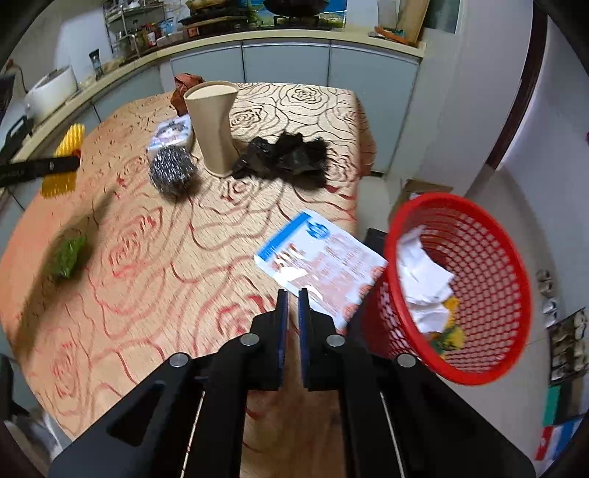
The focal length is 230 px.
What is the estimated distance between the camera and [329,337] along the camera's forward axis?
0.268ft

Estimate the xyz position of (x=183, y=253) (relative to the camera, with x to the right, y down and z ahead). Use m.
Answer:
(-0.088, 0.009, 0.170)

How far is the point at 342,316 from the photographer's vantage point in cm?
14.0

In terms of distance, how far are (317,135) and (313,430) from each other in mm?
296

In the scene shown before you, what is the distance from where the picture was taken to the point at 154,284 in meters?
0.153

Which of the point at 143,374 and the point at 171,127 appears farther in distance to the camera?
the point at 171,127

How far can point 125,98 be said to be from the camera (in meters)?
0.589

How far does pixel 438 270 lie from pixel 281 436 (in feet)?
0.791

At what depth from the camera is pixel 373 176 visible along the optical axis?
3.999 ft

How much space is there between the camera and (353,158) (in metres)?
0.235

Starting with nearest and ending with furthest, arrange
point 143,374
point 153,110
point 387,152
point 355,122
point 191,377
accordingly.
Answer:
point 191,377, point 143,374, point 355,122, point 153,110, point 387,152

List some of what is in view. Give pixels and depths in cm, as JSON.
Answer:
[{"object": "upturned paper cup", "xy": [215, 125], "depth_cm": 17.5}, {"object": "steel scourer", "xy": [171, 171], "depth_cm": 17.6}, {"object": "blue-and-white packet", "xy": [324, 268], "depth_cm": 16.0}]

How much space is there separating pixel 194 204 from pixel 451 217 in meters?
0.289

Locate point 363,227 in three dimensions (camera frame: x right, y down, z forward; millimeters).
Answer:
(333, -68, 1021)

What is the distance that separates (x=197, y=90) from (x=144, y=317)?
21.2cm

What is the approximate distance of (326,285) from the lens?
0.502 feet

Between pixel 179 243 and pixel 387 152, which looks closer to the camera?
pixel 179 243

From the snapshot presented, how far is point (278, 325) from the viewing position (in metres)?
0.094
